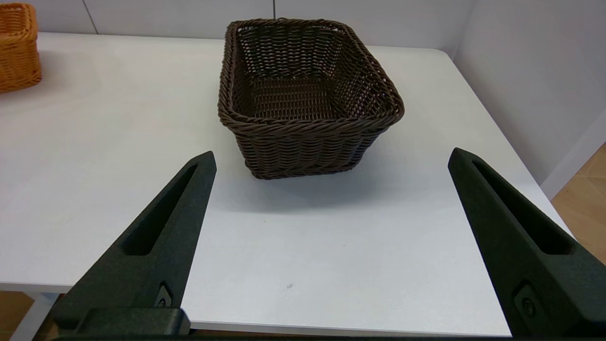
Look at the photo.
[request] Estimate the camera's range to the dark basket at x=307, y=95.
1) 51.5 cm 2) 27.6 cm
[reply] 1
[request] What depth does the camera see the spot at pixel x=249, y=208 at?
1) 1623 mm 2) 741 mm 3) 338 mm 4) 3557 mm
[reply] 3
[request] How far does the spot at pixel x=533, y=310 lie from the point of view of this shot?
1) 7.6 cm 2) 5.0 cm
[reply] 1
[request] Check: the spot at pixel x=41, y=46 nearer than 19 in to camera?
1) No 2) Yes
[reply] 1
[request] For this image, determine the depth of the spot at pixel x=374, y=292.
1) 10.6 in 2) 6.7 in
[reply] 1
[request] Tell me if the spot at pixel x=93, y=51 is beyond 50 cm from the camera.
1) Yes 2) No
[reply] 1
